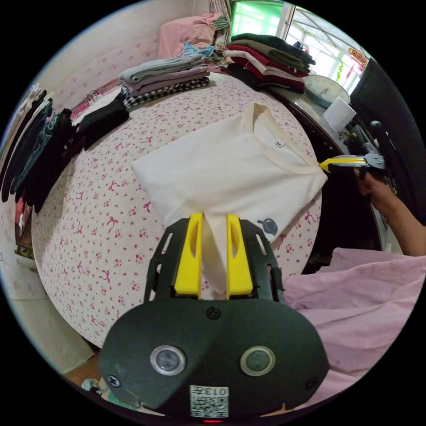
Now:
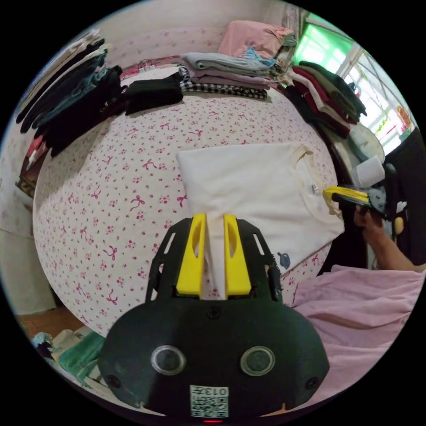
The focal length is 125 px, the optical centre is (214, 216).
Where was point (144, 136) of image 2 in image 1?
[104, 162]
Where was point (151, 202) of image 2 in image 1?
[123, 218]
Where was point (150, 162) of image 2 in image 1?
[114, 183]
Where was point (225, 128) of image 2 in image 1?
[173, 126]
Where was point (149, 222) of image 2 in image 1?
[126, 237]
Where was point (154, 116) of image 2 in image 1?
[108, 140]
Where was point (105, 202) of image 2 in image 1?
[88, 233]
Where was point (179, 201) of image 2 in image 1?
[146, 207]
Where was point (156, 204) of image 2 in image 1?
[128, 218]
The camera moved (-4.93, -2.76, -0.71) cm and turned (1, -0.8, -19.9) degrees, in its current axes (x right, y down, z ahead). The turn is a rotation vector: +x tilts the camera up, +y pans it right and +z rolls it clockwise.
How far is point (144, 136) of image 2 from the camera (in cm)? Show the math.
Same point in image 1: (104, 162)
Lens distortion: too large to triangulate
Depth ~ 25.8 cm
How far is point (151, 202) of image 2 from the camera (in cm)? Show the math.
Same point in image 1: (123, 218)
Lens distortion: too large to triangulate
Depth ~ 22.2 cm
